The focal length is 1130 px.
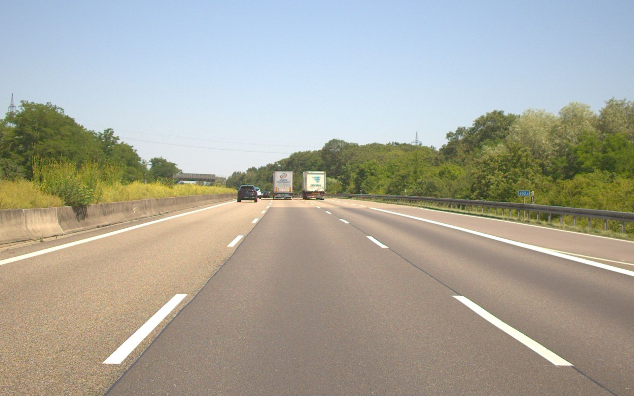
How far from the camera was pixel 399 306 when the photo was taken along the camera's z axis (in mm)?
14262

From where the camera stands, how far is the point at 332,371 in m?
9.14

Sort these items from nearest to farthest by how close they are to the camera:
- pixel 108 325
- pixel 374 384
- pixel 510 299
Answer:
pixel 374 384 < pixel 108 325 < pixel 510 299

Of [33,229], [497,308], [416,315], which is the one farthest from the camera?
[33,229]

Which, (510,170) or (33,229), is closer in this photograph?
(33,229)

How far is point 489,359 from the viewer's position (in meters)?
9.99

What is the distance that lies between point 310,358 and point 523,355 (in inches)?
75.7

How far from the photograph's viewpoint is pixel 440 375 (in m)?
9.03

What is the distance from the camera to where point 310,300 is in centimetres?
1470

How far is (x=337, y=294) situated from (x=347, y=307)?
179 centimetres

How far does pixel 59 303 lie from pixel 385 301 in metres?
4.14

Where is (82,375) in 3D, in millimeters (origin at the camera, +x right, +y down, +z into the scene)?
(-1805, 1398, 8784)

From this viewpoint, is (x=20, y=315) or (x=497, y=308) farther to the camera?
(x=497, y=308)

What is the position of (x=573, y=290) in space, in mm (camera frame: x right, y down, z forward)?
(3786, 1413, 16588)

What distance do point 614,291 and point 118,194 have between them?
1167 inches

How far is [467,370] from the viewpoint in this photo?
9.31 meters

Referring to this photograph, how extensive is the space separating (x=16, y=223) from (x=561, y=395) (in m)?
22.3

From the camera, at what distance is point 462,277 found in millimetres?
18692

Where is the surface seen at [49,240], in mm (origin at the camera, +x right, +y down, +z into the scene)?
(-6921, 1201, 29527)

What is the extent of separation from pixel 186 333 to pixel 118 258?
11374 mm

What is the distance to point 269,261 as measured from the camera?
869 inches

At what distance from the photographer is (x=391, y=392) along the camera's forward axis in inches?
325
